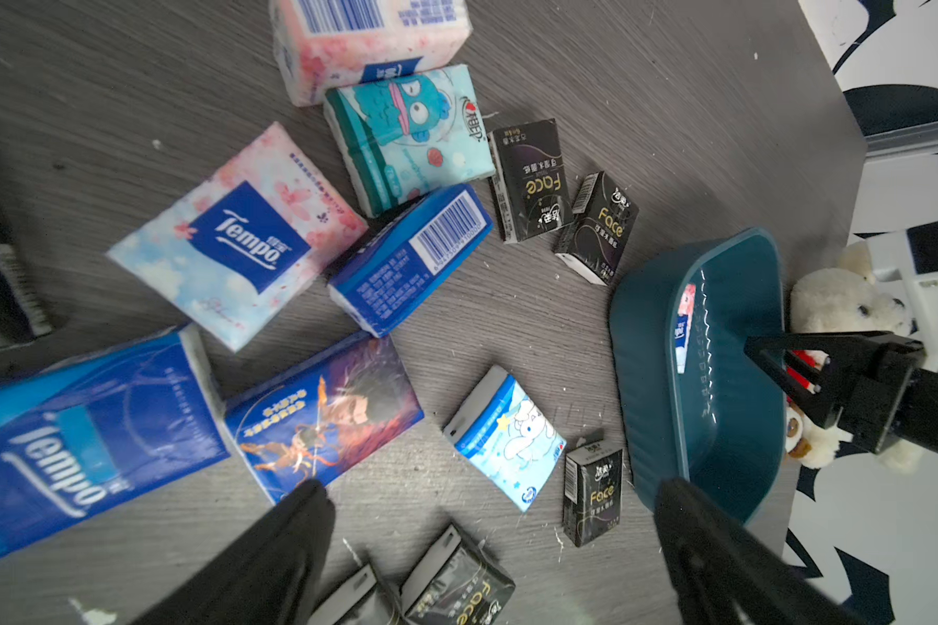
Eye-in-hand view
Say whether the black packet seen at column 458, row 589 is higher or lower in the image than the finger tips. Lower.
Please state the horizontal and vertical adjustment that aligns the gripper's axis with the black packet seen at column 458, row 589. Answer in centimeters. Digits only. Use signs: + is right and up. -1.6, -15.3
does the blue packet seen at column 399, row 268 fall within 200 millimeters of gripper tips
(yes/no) Yes.
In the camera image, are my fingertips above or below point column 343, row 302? Below.
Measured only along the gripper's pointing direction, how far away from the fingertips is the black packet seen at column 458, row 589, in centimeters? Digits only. 5.4
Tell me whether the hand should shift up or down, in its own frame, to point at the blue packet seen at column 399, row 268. up
